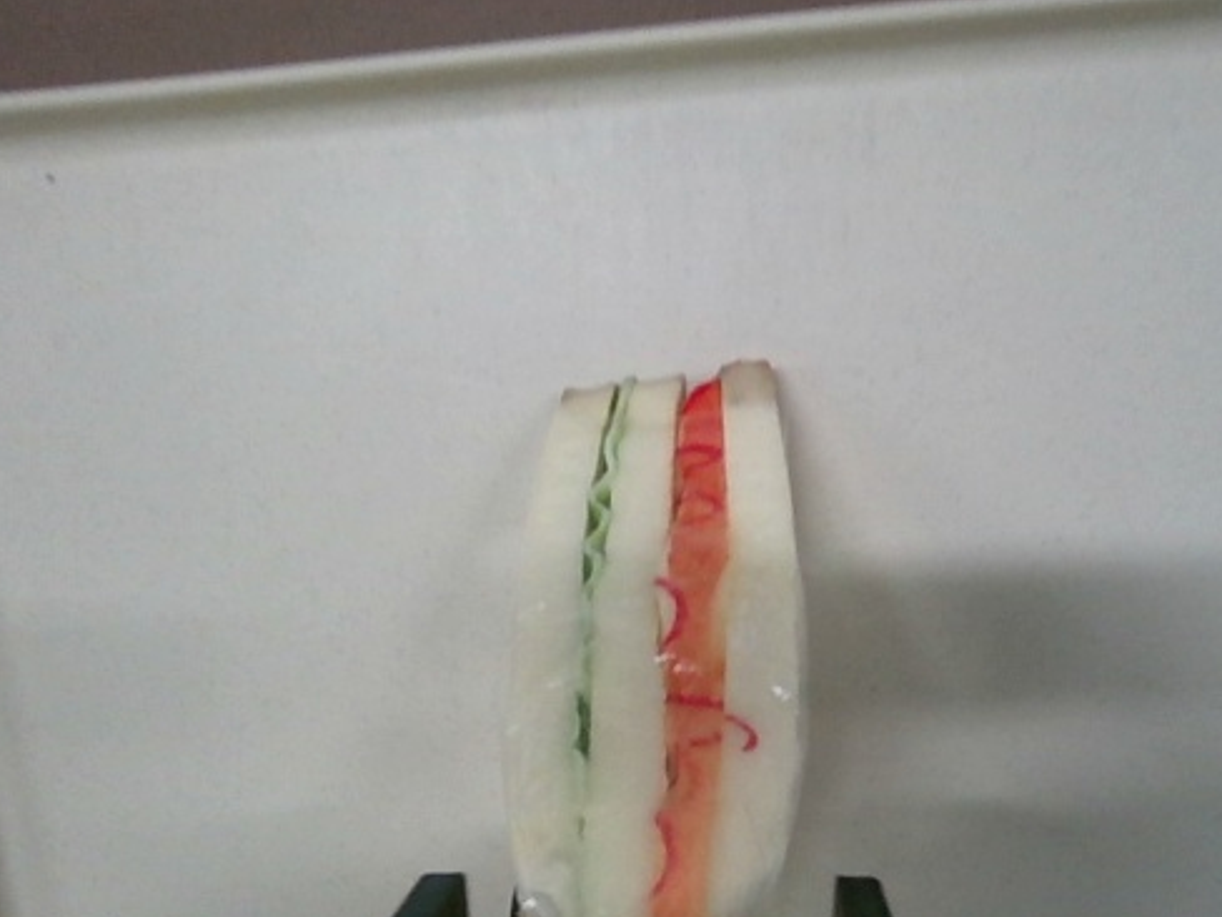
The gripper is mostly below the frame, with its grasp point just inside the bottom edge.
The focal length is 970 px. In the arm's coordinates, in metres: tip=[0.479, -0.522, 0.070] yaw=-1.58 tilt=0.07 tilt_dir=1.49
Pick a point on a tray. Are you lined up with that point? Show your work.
Tray: at (1173, 367)
Going straight down, the gripper lands at: (656, 915)
Error right in the picture ~ 0.103 m
Error up in the picture ~ 0.093 m
Picture right, in the arm's axes = (cos(yaw), sin(yaw)) = (cos(-1.58), sin(-1.58)) = (-0.009, -1.000)
Picture up, in the arm's axes = (-sin(yaw), cos(yaw)) = (1.000, -0.009)
Move = error right * picture right + error up * picture up = 0.103 * (-0.009, -1.000) + 0.093 * (1.000, -0.009) = (0.092, -0.104) m
Target = tip + move = (0.479, -0.522) + (0.092, -0.104) = (0.571, -0.626) m
Distance to move = sqrt(0.092**2 + (-0.104)**2) = 0.139 m
Lined up (within 0.02 m)? 0.139 >= 0.02, so no
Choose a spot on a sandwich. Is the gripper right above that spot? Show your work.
Sandwich: at (659, 767)
Going straight down, the gripper lands at: (656, 915)
Error right in the picture ~ 0.003 m
Error up in the picture ~ 0.028 m
Picture right, in the arm's axes = (cos(yaw), sin(yaw)) = (cos(-1.58), sin(-1.58)) = (-0.009, -1.000)
Picture up, in the arm's axes = (-sin(yaw), cos(yaw)) = (1.000, -0.009)
Move = error right * picture right + error up * picture up = 0.003 * (-0.009, -1.000) + 0.028 * (1.000, -0.009) = (0.028, -0.003) m
Target = tip + move = (0.479, -0.522) + (0.028, -0.003) = (0.507, -0.525) m
Distance to move = sqrt(0.028**2 + (-0.003)**2) = 0.028 m
Lined up (within 0.02 m)? 0.028 >= 0.02, so no
